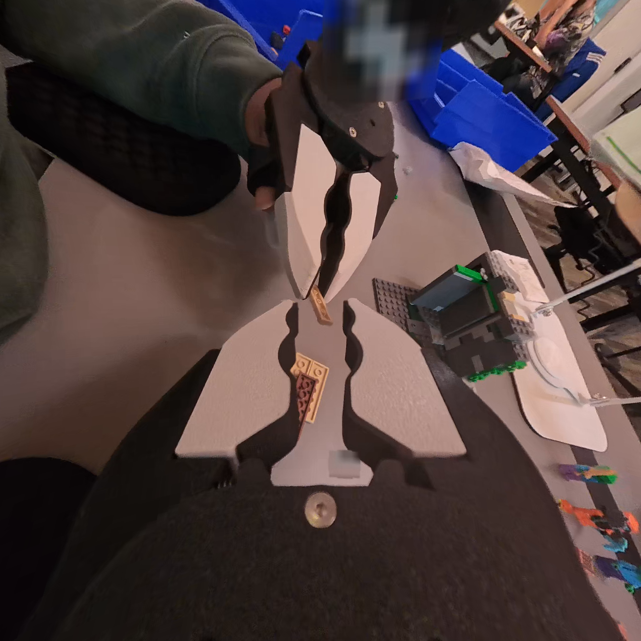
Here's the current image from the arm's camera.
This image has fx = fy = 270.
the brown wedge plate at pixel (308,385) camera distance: 21.3 centimeters.
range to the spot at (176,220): 23.3 centimeters.
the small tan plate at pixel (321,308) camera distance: 15.0 centimeters.
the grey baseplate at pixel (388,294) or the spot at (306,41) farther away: The grey baseplate at pixel (388,294).
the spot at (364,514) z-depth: 4.9 centimeters.
